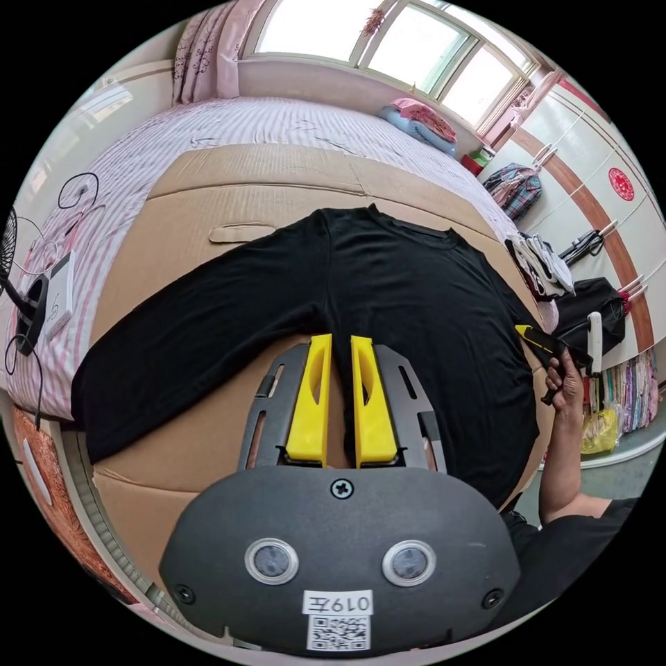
Query: need distance the point at column 417, row 348 to the point at column 404, row 243
In centimetres, please. Leave out the unit.
Result: 24
Query: need distance the point at column 280, row 268 to the point at column 320, row 311
In centimetres, please. Leave out the unit.
Result: 10
Query: need distance the point at column 340, row 195 to the point at column 454, row 374
In centimetres, please. Leave out the unit.
Result: 47
Query: From where this photo was taken, how far away is the point at column 404, row 243? In centimetres, please. Leave out the unit.
Result: 39
Query: The point at column 340, row 195 is how far from the camera? In centimetres, please. Leave out the unit.
Result: 41
